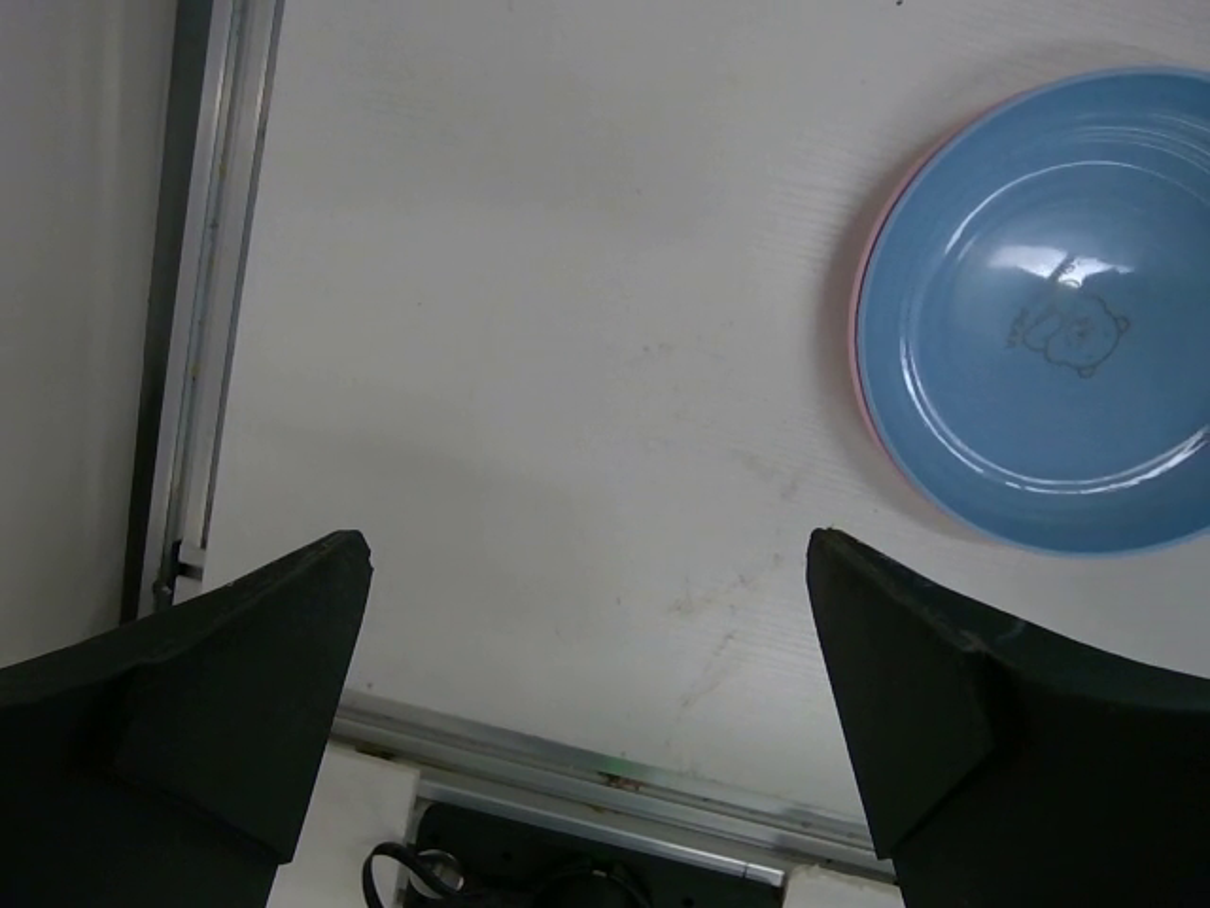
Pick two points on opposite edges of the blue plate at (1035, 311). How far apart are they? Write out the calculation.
Physical size ~ 18.9 cm
Opposite edges: (1033, 93), (1033, 547)
Size in the image = 547 - 93 = 454 px
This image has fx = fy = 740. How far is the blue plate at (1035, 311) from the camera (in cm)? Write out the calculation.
Depth = focal length * physical size / size in the image = 740 * 18.9 / 454 = 30.8 cm
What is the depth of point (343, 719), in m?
0.396
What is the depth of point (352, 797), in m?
0.392
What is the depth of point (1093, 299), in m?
0.320
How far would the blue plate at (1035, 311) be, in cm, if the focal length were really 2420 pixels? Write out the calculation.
Depth = focal length * physical size / size in the image = 2420 * 18.9 / 454 = 100.7 cm
